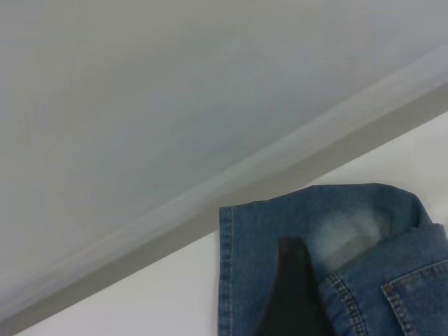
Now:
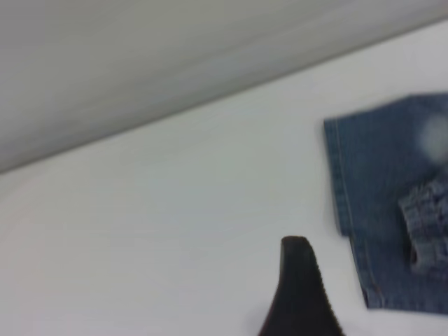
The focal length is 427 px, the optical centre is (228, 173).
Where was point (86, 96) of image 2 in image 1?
[69, 247]
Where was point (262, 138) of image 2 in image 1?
hidden
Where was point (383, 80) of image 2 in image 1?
[425, 174]
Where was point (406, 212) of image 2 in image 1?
out of view
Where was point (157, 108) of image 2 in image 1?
[156, 232]
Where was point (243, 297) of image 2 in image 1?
out of view
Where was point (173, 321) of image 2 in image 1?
out of view
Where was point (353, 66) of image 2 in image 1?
[385, 159]
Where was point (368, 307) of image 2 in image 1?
out of view
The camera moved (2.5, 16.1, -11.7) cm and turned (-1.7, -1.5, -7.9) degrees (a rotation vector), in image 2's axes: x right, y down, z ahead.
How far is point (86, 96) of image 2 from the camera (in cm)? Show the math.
Match in image 1: (69, 247)
Lens distortion: small
Without the rotation = (69, 247) rotated by (1.7, 1.5, 7.9) degrees = (75, 212)
Disparity in y = 212 - 96 = 116 px
Pixels from centre = 212 - 173 = 39 px
Depth = (focal length * move down - pixels from centre * move ahead) / disparity = (427 * 16.1 - 39 * (-11.7)) / 116 = (6874.7 - (-456.3)) / 116 = 7331 / 116 = 63.2 cm
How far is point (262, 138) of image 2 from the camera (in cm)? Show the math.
Match in image 1: hidden, so can't triangulate
Depth by eye ~ 65.0 cm
